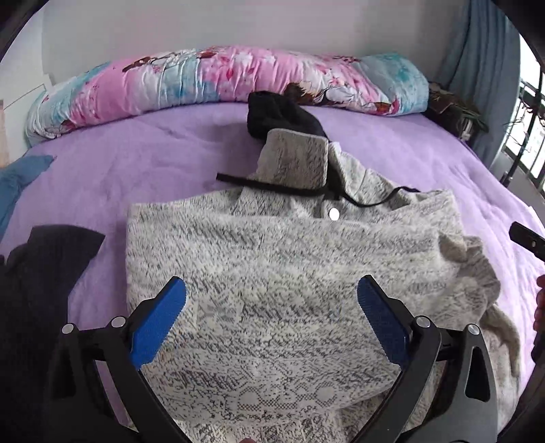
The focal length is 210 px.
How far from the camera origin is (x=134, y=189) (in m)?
0.316

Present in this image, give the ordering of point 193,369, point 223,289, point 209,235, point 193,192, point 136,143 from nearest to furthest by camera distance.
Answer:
point 193,369, point 223,289, point 209,235, point 193,192, point 136,143

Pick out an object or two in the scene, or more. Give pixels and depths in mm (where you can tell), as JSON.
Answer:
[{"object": "grey-and-white knit hoodie", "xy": [272, 272], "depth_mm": 199}, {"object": "long pink-and-blue floral pillow", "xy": [220, 82], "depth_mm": 551}, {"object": "black garment", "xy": [282, 112], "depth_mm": 382}, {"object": "blue cloth", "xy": [17, 177]}]

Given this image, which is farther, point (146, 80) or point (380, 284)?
point (146, 80)

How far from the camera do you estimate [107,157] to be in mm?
383

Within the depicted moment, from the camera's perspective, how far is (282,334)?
0.161m

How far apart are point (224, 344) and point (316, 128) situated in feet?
1.241

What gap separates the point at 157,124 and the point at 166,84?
0.155 metres

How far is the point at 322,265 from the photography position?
8.08 inches

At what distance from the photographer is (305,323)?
0.170 m

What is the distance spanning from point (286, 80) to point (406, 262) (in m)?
0.637

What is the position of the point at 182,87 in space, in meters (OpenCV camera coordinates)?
(-0.276, -0.428, 0.529)

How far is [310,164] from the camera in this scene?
0.267 m

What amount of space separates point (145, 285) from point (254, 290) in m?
0.108

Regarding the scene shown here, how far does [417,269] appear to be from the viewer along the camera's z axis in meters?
0.205

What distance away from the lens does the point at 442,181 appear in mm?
414

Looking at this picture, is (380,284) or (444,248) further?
(444,248)

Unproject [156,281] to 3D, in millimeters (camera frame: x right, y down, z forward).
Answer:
(-111, 59, 181)
